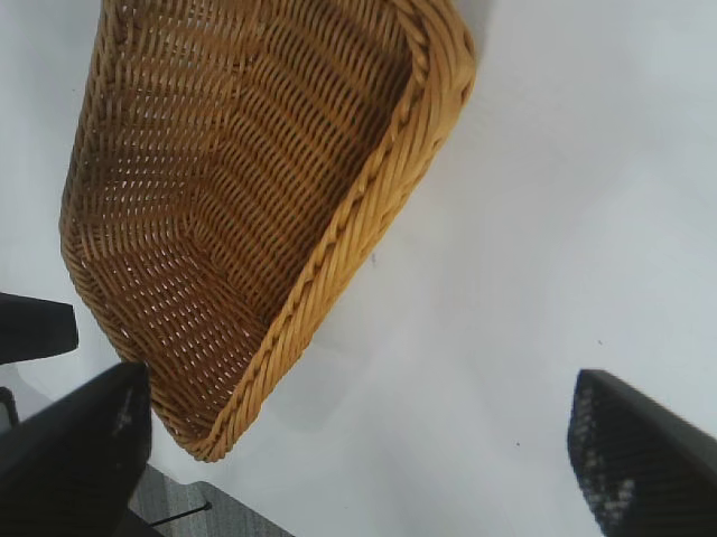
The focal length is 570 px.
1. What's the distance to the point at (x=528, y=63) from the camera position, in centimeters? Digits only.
25
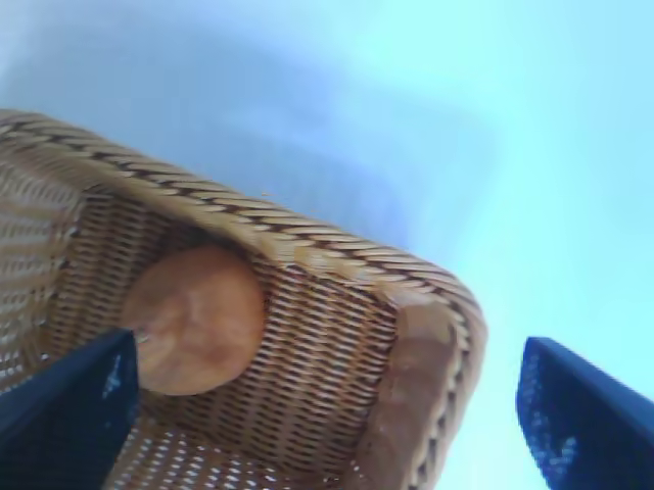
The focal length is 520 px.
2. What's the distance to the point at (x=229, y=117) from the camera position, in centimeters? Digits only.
33
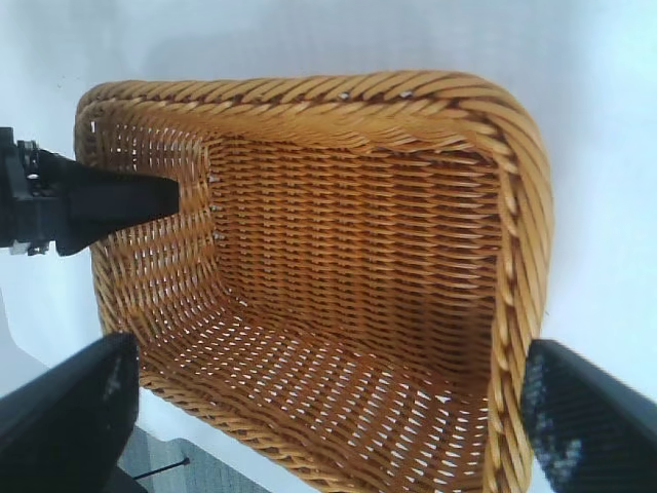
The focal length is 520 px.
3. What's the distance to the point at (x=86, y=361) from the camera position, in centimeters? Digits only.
10
